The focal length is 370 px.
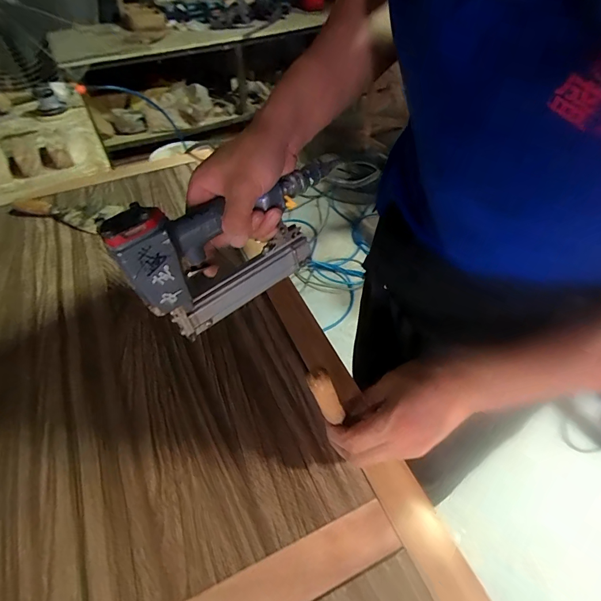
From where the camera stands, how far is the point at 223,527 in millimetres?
359

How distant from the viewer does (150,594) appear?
1.070 ft

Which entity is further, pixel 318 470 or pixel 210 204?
pixel 318 470

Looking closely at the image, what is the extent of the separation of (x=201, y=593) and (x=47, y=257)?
56.0 centimetres

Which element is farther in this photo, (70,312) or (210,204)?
(70,312)

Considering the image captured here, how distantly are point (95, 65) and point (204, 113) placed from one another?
65.1cm

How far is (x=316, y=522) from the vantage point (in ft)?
1.177

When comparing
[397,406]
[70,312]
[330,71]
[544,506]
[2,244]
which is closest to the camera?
[397,406]

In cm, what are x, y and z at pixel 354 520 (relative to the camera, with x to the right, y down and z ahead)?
(5.3, 21.5, 35.9)

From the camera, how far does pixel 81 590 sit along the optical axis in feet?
1.080

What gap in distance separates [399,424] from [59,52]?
207.1 cm

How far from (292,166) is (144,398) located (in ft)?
1.085

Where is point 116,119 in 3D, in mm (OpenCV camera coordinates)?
(-1080, -1064, 2154)

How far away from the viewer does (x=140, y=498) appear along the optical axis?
37.6cm

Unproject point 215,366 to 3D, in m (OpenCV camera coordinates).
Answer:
(-0.110, 0.086, 0.476)

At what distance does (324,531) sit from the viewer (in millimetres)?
353

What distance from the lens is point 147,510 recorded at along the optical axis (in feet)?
1.214

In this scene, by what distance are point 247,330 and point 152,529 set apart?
0.248m

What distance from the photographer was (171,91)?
2.294 metres

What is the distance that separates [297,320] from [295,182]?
0.707 ft

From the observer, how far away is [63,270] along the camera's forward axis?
595mm

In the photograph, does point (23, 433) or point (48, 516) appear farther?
point (23, 433)

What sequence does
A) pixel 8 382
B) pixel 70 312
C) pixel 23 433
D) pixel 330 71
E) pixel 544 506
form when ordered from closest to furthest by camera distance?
pixel 330 71
pixel 23 433
pixel 8 382
pixel 70 312
pixel 544 506
